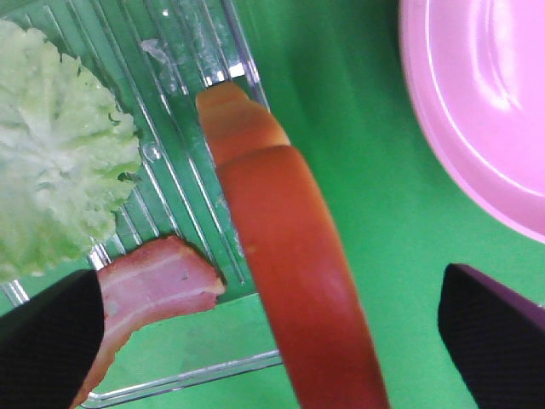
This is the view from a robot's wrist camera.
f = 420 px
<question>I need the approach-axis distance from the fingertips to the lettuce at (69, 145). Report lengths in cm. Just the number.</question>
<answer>9.8</answer>
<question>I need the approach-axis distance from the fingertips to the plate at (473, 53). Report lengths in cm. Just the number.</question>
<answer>8.6</answer>
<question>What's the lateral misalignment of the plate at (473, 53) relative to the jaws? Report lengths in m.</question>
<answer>right 0.088</answer>
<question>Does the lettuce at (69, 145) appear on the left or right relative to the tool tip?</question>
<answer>left</answer>
